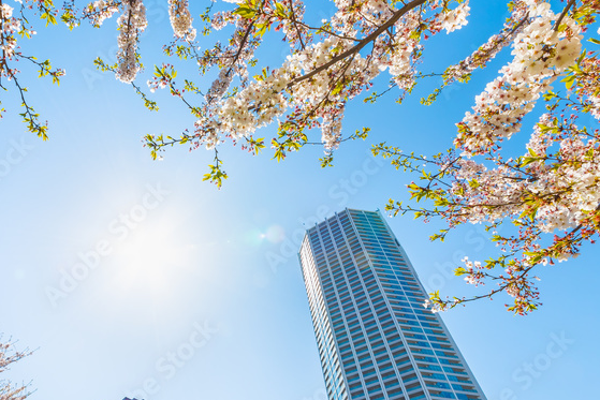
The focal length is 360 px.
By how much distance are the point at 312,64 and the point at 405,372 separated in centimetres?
6279

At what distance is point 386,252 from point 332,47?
8251cm

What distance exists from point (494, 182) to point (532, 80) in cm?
130

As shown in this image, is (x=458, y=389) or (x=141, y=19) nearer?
(x=141, y=19)

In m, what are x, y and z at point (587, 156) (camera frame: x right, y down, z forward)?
(2.43, -0.32, 4.20)

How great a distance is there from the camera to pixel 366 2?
4069mm

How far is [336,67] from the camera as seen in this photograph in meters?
3.95

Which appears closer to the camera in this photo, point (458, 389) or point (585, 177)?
point (585, 177)

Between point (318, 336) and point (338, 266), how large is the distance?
15.7m

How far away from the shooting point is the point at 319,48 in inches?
148

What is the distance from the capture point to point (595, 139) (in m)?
4.57

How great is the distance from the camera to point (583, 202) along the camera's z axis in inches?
152

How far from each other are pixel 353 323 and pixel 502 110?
223ft

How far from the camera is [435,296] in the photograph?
4647 mm

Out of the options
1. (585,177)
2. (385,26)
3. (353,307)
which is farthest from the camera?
(353,307)

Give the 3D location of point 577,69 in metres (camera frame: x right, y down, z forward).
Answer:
(2.37, -1.13, 4.35)

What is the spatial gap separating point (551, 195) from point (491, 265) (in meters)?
0.92

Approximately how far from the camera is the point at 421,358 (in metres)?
60.5

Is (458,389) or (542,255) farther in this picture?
(458,389)

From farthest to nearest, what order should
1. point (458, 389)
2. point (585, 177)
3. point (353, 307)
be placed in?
point (353, 307) → point (458, 389) → point (585, 177)

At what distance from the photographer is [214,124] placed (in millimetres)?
3592

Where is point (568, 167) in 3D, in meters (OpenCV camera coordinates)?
(2.27, -0.22, 4.15)

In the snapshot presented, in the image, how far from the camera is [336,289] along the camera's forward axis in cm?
7633
